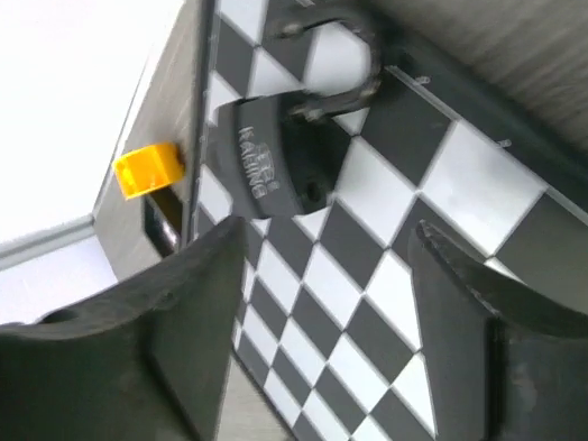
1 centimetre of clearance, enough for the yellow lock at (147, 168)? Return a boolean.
false
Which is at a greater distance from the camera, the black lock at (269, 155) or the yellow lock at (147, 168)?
The yellow lock.
